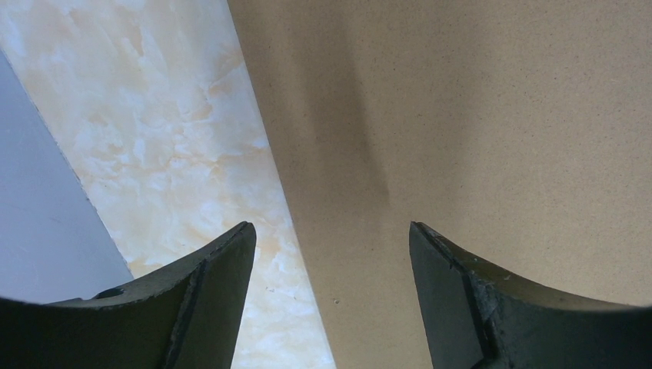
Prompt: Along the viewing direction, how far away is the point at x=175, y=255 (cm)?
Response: 22

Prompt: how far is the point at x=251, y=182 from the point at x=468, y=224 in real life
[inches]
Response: 5

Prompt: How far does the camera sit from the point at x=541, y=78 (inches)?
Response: 5

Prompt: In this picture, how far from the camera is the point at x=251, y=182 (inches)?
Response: 7

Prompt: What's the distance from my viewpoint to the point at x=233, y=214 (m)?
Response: 0.20

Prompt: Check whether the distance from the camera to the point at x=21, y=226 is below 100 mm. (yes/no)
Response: no

